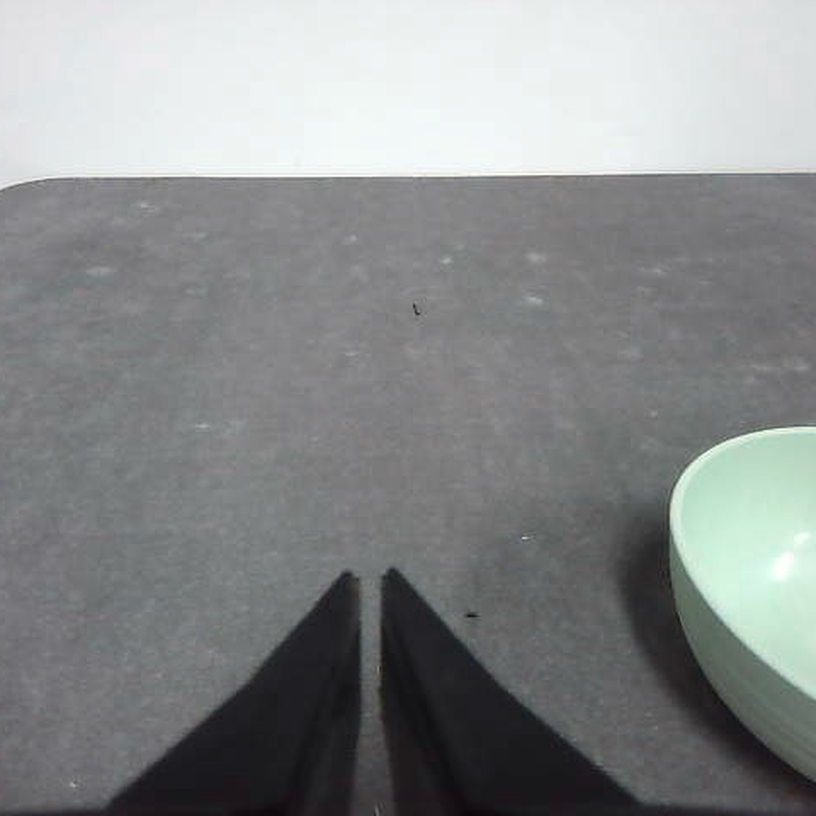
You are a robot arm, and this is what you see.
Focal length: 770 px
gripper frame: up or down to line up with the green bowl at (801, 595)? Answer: down
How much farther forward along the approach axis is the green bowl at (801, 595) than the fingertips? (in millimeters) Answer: around 124 mm
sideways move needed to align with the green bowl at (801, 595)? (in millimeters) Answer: right: 148 mm
